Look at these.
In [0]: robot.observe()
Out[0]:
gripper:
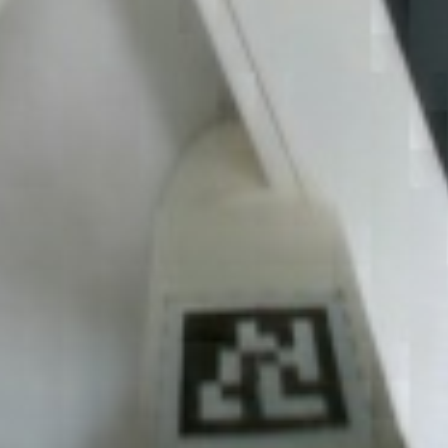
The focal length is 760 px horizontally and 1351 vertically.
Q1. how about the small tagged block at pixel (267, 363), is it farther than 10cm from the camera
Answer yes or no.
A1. no

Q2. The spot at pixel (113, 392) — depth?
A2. 16.0cm

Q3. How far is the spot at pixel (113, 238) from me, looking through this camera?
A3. 15.4cm

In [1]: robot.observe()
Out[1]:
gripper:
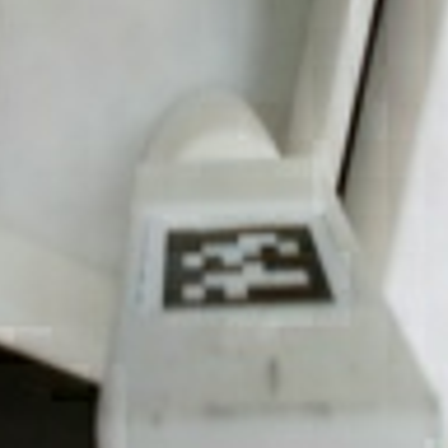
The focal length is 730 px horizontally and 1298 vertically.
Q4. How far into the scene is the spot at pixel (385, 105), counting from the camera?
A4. 15.1cm

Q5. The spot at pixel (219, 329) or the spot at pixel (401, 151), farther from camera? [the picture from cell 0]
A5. the spot at pixel (401, 151)

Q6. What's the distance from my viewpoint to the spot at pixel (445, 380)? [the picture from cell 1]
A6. 14.4cm

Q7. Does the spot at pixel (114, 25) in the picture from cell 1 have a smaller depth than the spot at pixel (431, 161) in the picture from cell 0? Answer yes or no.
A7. no

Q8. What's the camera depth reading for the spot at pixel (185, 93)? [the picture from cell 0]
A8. 14.9cm

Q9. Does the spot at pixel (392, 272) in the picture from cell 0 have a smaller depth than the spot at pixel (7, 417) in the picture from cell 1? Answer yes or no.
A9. yes

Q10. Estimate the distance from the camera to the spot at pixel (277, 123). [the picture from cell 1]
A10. 15.8cm

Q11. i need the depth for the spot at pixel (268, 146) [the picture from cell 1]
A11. 14.0cm

